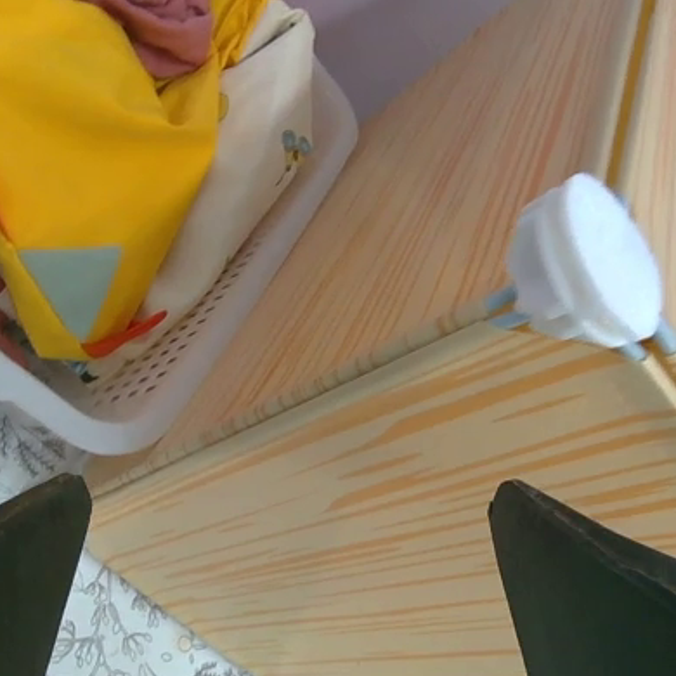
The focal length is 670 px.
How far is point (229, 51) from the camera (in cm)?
42.5
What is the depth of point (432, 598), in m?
0.261
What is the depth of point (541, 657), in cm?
11.8
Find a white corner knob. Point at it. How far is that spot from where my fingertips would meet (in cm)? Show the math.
Where the fingertips would meet: pixel (278, 494), depth ~ 14.9 cm
White corner knob: pixel (585, 273), depth ~ 12.8 cm
Ahead = object depth - fingertip depth = 12.8 - 14.9 = -2.1 cm
Right of the fingertips ~ 5.9 cm
Down from the fingertips ~ -4.5 cm
Straight-line distance = sqrt(ahead**2 + right**2 + down**2) = sqrt((-2.1)**2 + 5.9**2 + (-4.5)**2) = 7.7 cm
